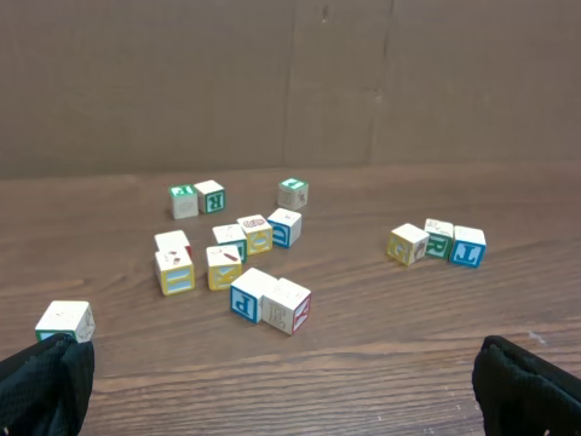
Suppose the lettered cube at x=467, y=252 and the X-marked cube at x=256, y=284 swapped positions. From the camera's view, which side of the X-marked cube at x=256, y=284 would the lettered cube at x=467, y=252 sit on, right or left?
=> left
Suppose the lettered cube at x=467, y=252 gets bumped rightward in the photo. Does that move it toward the centre?
=> no
